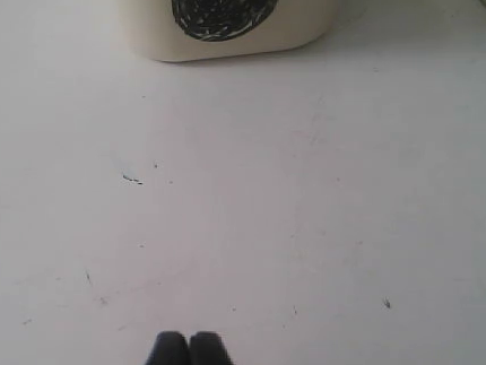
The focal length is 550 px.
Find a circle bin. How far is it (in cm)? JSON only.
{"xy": [227, 17], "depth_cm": 33.3}
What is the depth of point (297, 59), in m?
0.366
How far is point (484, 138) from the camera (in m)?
0.308
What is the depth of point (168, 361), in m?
0.101
